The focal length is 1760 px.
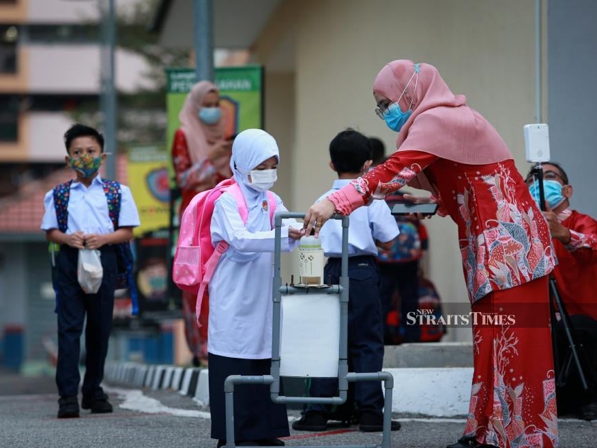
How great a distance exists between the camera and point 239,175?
8.18 meters

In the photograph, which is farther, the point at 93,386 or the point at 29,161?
the point at 29,161

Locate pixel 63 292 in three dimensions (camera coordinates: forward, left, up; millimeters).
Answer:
(11547, 1542, -449)

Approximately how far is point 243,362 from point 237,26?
778 inches

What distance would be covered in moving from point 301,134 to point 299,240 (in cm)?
1544

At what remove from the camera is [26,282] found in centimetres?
6582

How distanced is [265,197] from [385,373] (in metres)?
1.32

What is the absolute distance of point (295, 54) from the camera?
85.8ft

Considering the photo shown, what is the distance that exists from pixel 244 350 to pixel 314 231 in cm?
99

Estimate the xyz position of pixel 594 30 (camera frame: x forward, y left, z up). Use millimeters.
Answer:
(11713, -1968, 1285)

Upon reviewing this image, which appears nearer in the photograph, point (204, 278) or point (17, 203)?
point (204, 278)

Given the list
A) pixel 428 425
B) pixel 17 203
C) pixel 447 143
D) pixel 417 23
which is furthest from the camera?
pixel 17 203

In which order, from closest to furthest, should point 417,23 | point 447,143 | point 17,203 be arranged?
1. point 447,143
2. point 417,23
3. point 17,203

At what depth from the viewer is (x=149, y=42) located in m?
46.9

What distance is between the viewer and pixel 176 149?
14.7 metres

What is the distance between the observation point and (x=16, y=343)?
62724 millimetres

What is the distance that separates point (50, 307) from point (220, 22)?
41124mm

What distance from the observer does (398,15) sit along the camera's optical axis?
17229mm

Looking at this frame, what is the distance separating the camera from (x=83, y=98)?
249ft

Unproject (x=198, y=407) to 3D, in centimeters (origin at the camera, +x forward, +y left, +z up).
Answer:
(1225, 69, -127)

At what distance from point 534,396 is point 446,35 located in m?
8.10

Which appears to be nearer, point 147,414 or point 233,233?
point 233,233

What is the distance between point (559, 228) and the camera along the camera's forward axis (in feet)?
31.0
